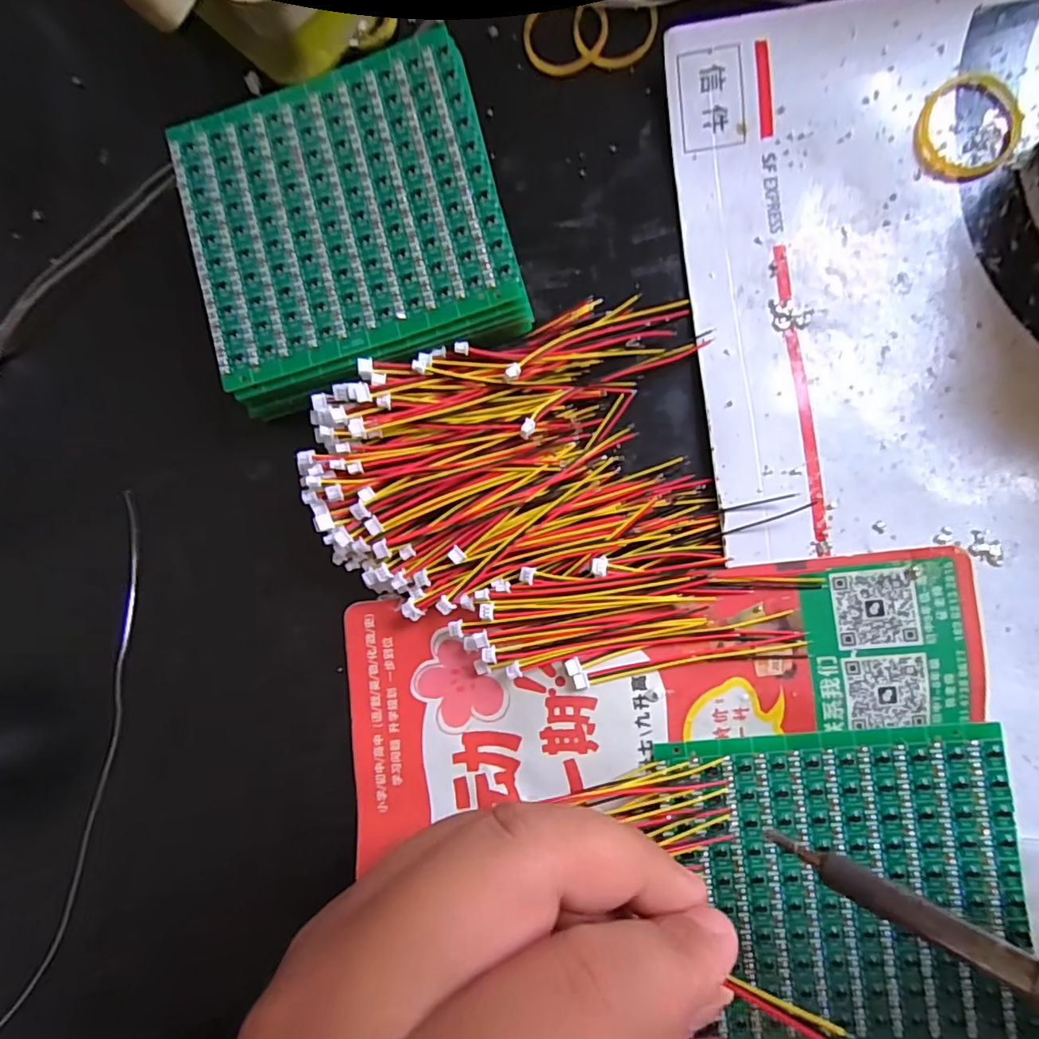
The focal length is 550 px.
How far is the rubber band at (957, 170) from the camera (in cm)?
18.0
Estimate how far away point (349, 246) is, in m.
0.174
